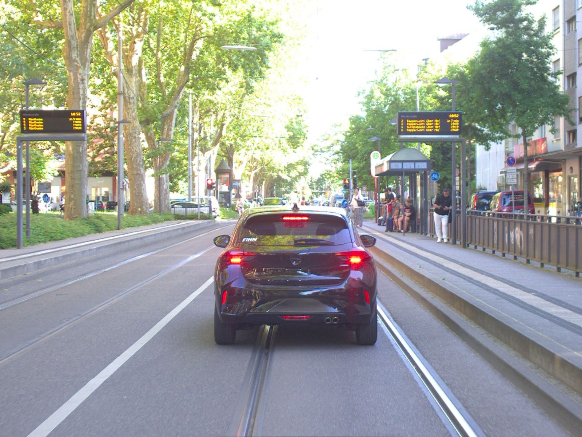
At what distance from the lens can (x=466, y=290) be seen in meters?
16.3

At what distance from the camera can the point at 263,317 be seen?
476 inches

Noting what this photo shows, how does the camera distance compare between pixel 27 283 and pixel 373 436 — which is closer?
pixel 373 436

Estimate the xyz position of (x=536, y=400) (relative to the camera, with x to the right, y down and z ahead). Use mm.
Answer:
(1825, 1342, 9276)

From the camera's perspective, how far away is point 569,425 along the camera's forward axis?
818 cm

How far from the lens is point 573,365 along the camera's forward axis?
9.21 meters

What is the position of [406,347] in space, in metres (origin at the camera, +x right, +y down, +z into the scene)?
(1.20, 1.33, 12.93)

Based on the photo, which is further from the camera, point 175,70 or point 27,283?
point 175,70

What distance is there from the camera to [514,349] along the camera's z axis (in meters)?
11.5

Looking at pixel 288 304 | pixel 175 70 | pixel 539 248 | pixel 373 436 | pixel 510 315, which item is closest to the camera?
pixel 373 436

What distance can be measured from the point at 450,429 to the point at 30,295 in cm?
1263

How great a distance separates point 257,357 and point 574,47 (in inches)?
2150

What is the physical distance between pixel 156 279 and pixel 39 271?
2209 mm

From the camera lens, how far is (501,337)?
1255 cm

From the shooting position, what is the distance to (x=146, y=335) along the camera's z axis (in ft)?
45.1

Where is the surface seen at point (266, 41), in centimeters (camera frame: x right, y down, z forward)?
(-129, -937, 6638)

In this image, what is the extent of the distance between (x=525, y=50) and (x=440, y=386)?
140 feet

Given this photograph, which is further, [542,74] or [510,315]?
[542,74]

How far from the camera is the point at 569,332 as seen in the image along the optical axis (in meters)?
11.1

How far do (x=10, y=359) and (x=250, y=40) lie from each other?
2122 inches

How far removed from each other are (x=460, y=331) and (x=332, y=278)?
2.49 metres

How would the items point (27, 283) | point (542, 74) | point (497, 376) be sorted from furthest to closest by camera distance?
point (542, 74)
point (27, 283)
point (497, 376)

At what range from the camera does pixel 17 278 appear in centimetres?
2142
